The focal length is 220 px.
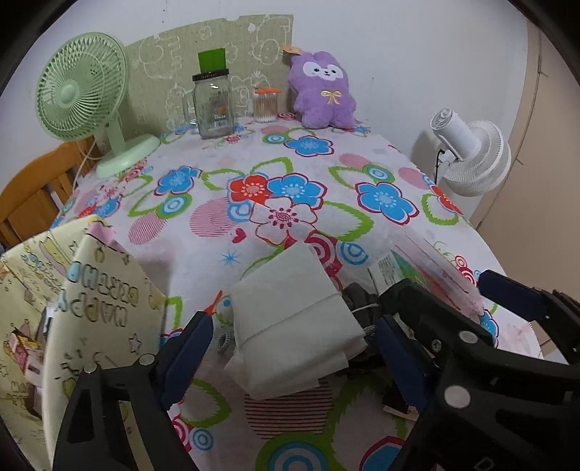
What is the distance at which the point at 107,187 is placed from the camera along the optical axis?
0.294m

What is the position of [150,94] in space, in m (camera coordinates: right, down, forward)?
(-0.348, -0.390, 0.358)

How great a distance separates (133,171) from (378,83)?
641 mm

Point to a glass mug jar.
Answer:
[212, 109]

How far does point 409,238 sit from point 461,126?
518 mm

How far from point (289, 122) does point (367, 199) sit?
0.303 metres

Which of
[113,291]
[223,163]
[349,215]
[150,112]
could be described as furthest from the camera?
[150,112]

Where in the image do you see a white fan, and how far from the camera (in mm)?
(471, 156), 451 mm

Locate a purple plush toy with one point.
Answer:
(322,91)

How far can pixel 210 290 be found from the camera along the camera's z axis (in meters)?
0.172

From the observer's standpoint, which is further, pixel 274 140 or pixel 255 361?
pixel 274 140

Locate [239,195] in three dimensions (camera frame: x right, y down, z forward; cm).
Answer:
(-6.2, -6.8, 25.2)

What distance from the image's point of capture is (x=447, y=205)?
0.255 meters

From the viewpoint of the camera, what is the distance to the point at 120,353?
85mm

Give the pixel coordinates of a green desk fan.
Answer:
(83, 94)

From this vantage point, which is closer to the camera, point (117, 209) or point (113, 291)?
point (113, 291)

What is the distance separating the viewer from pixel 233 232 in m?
0.214

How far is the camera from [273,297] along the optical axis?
12.7cm

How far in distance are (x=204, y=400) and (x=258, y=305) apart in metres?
0.079

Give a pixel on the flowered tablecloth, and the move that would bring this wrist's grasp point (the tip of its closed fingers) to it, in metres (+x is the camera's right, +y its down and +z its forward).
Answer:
(253, 174), offset (-0.051, -0.140, 0.152)

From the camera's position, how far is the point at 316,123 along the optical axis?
392 millimetres

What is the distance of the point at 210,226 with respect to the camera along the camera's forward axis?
0.721ft

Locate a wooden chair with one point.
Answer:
(36,192)
